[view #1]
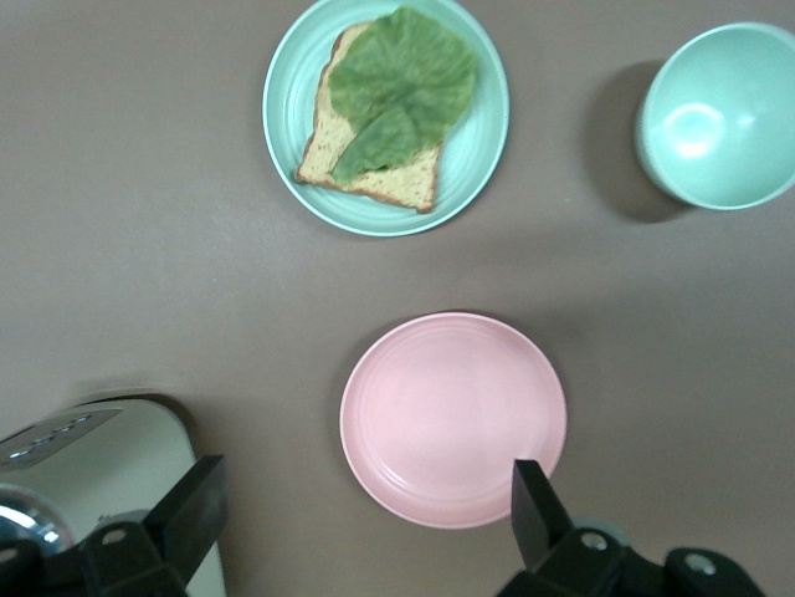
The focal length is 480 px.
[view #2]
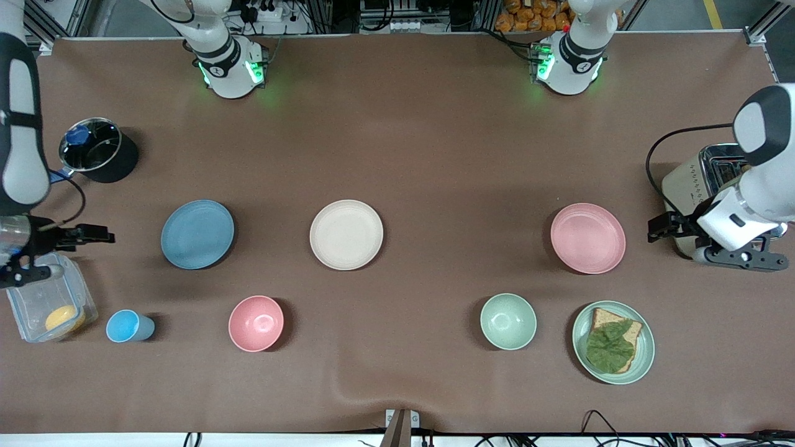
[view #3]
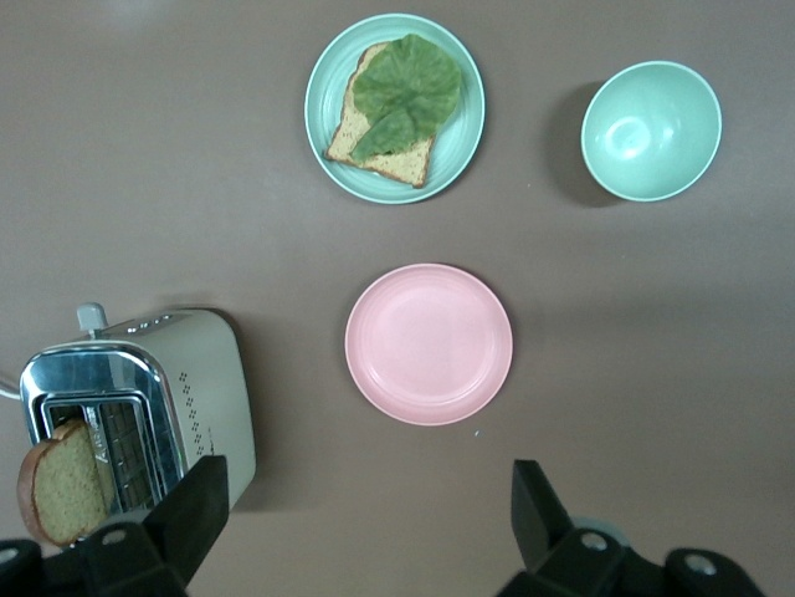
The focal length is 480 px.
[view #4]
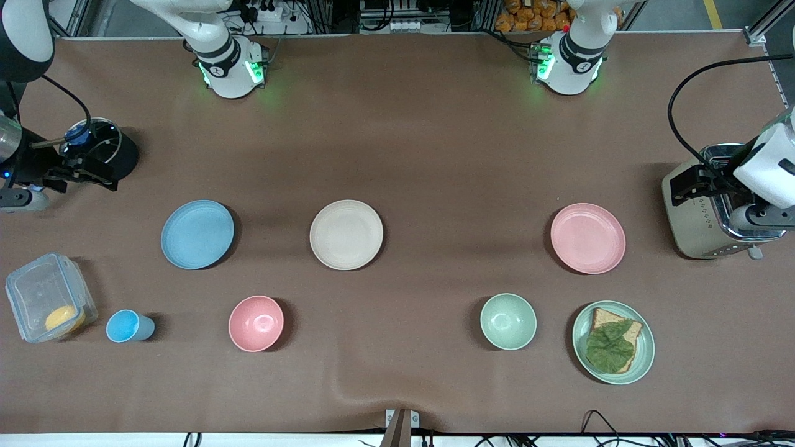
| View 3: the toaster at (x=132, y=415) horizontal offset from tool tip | 25.0cm to the left |
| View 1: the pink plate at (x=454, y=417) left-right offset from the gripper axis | 5.8cm to the right |
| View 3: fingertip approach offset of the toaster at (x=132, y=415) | 29.1cm |
